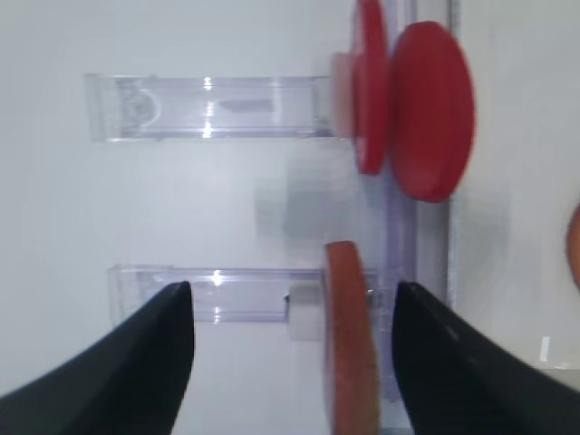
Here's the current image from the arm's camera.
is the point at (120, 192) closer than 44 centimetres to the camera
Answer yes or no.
Yes
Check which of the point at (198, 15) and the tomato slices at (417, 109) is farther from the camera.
Between the point at (198, 15) and the tomato slices at (417, 109), the more distant from the lens is the point at (198, 15).
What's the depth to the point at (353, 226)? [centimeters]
The point at (353, 226) lies at roughly 26.6 centimetres from the camera.
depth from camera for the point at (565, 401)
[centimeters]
In camera coordinates, the point at (565, 401) has a depth of 6.7 centimetres.
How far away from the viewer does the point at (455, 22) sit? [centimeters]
The depth of the point at (455, 22) is 25.0 centimetres.
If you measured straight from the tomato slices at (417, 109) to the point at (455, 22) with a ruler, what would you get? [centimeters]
The straight-line distance between the tomato slices at (417, 109) and the point at (455, 22) is 9.1 centimetres.
